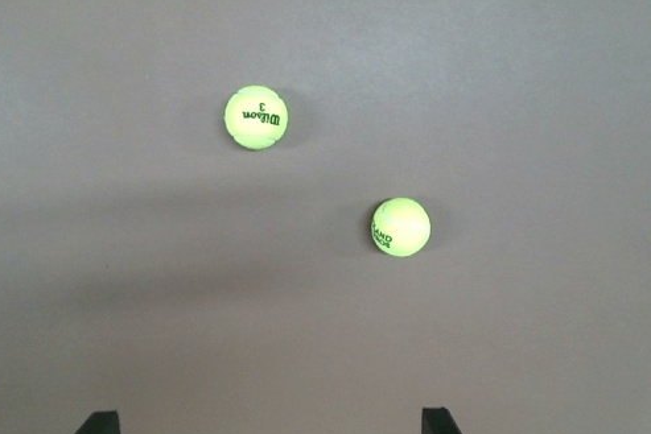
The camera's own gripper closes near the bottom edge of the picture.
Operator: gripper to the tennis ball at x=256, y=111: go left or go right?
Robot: left
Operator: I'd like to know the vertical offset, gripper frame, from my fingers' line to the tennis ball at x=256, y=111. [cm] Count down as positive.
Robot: -14.2
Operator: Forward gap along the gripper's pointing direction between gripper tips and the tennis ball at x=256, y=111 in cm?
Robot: 39.2
